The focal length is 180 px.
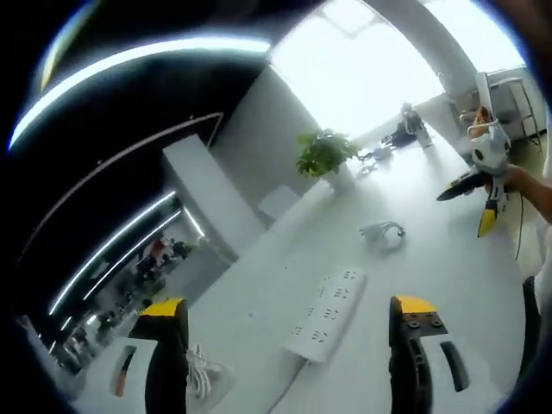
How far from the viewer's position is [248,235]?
3156 mm

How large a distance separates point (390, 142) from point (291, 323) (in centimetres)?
123.7

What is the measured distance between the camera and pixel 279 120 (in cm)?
220.3

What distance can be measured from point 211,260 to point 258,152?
198.5 centimetres

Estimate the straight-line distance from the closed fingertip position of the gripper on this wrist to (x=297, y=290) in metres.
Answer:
0.333

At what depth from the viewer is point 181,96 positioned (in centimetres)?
172.1

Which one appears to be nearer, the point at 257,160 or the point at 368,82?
the point at 368,82

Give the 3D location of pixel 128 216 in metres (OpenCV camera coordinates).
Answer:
(-3.559, 0.033, 3.070)

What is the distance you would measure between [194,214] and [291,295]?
10.067 feet

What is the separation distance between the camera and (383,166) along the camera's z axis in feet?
2.679

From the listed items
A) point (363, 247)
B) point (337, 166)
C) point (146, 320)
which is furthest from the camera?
point (337, 166)

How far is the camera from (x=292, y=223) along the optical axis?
3.139ft

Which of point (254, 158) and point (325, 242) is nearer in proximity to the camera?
point (325, 242)

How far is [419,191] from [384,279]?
31.2cm

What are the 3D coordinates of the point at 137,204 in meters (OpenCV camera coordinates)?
(-3.392, -0.247, 3.257)

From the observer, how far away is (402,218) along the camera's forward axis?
39.1 cm

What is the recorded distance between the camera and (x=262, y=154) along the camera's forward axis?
8.717 ft

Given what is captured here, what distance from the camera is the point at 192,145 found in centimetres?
284.5

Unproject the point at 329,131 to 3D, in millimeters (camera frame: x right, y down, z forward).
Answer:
(232, -425, 839)

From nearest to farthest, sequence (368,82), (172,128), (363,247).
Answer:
(363,247)
(368,82)
(172,128)

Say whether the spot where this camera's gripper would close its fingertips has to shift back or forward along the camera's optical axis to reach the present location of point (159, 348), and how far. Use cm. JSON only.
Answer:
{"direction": "back", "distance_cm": 7.5}

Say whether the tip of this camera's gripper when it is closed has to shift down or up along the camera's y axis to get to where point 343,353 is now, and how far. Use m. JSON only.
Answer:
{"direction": "down", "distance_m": 0.157}

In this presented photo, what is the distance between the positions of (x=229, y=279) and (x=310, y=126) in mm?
1959

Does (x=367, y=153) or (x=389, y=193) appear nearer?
(x=389, y=193)

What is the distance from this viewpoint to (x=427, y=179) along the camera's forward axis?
43.4 centimetres

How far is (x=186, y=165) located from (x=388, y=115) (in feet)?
9.957

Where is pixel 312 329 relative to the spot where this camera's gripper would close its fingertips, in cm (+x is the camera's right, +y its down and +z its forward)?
(5.0, 13.4, 12.7)
